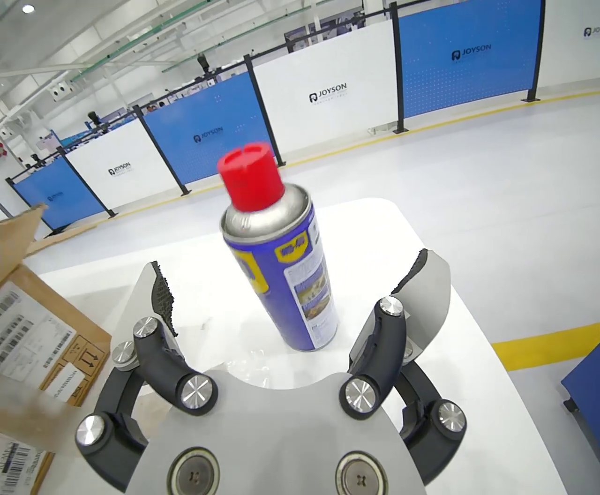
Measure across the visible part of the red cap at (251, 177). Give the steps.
Physical span ~ 3.3 cm
Opposite edges: (226, 189), (276, 167)
Span in the image = sqrt((276 - 226)**2 + (189 - 167)**2) = 55 px
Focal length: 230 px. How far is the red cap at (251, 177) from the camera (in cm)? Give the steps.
Distance from the camera = focal length * physical span / span in the image = 230 * 3.3 / 55 = 13.8 cm
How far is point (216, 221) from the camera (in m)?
2.235
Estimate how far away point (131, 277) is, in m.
0.464
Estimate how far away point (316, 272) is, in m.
0.169
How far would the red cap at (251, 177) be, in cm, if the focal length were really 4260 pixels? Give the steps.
Distance from the camera = focal length * physical span / span in the image = 4260 * 3.3 / 55 = 255.6 cm
